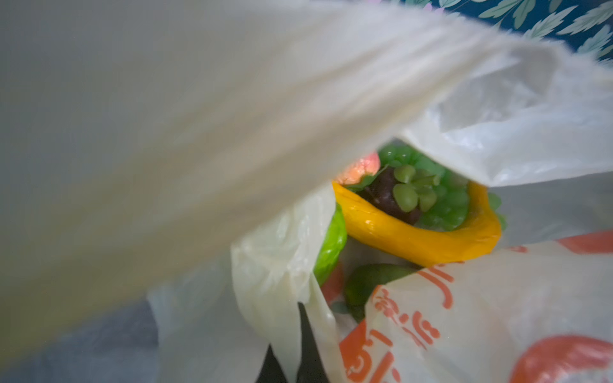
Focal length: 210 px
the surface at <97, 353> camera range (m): 0.115
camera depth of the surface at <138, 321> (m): 0.126
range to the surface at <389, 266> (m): 0.167
